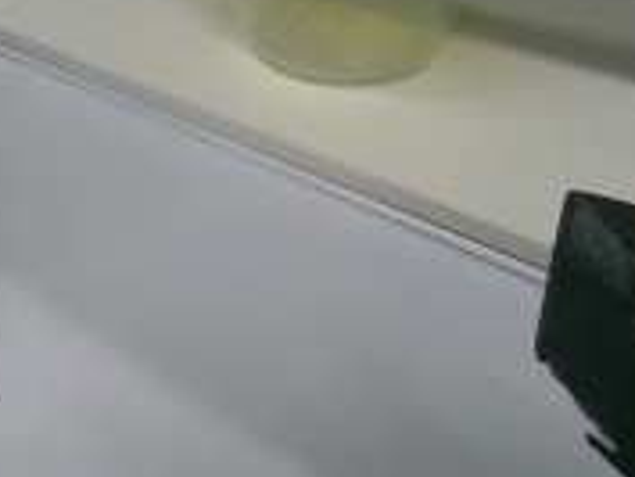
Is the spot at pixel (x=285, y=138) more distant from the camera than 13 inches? No
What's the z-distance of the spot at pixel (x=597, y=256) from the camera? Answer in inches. 3.7 inches
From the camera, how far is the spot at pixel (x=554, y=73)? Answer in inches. 10.5 inches
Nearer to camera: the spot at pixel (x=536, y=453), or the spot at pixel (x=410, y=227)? The spot at pixel (x=536, y=453)
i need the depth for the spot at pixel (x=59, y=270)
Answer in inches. 9.3 inches
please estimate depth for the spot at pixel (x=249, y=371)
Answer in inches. 8.3 inches
